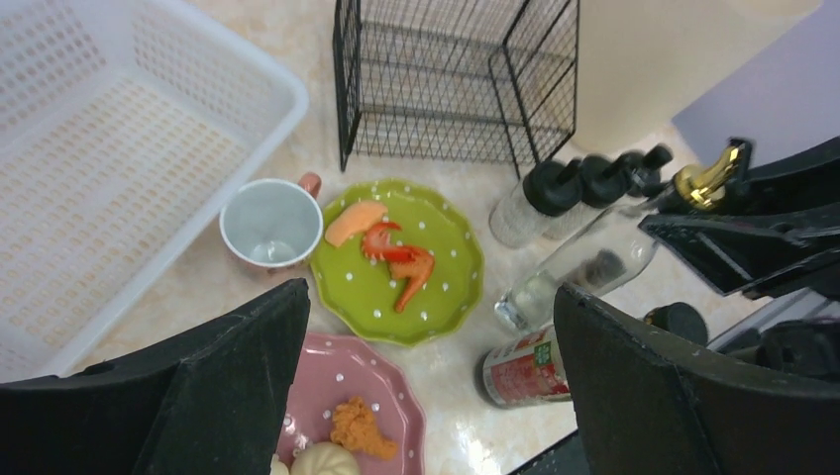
Question: Of the left or right border of the picture, which does the gold pourer sit away from?
Answer: Left.

Question: If the mug drifted to the left in the image and the gold pourer didn't move, would the two get closer horizontally?
Answer: No.

Question: Which direction, left or right in the image, do you nudge the bottle at [544, 197] to move it farther from the mug?
Answer: Right.

Question: Would it be accurate to say the bottle at [544, 197] is farther from the camera than the gold pourer?
Answer: Yes.

